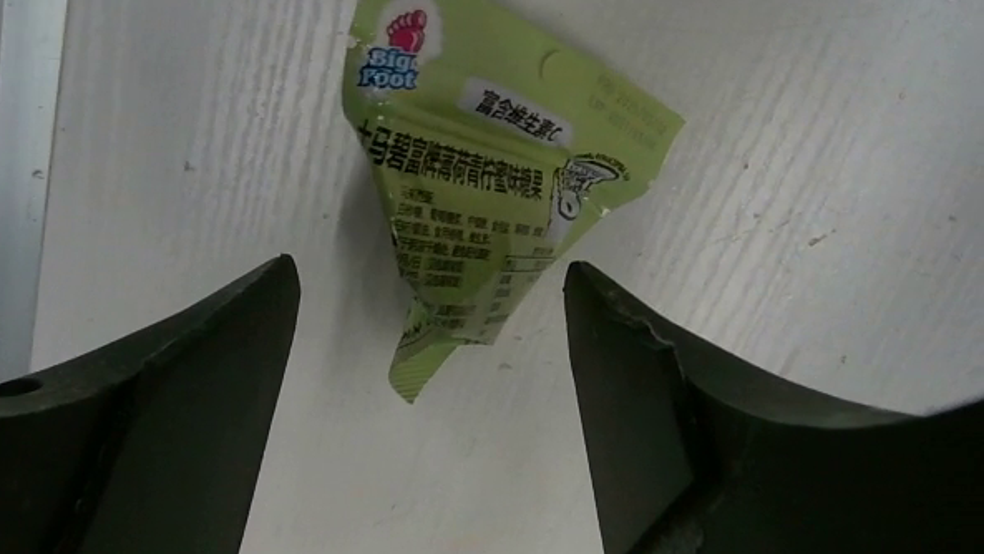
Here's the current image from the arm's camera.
left or right for the green packet seen at [490, 211]
(A) right (B) left
(A)

